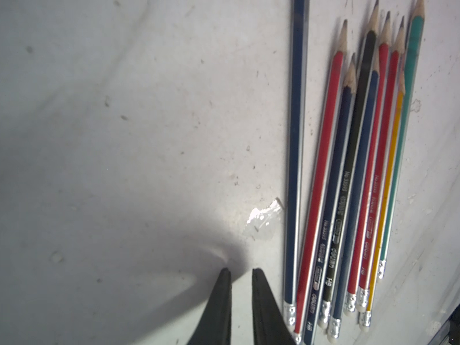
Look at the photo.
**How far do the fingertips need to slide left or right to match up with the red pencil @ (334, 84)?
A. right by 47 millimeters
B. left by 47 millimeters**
A. right by 47 millimeters

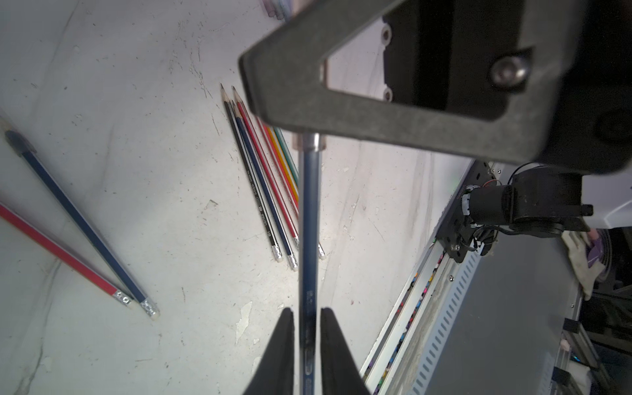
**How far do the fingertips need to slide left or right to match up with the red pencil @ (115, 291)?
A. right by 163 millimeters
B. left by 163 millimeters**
B. left by 163 millimeters

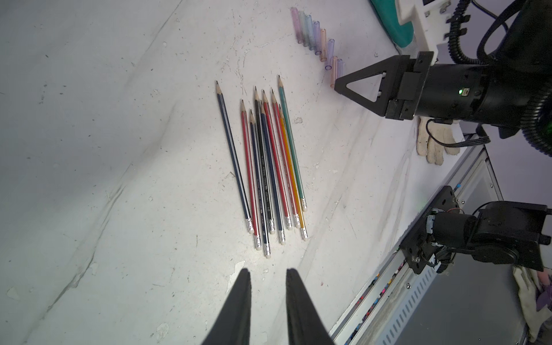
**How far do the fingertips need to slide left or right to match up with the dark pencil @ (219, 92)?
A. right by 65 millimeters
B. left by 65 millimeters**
B. left by 65 millimeters

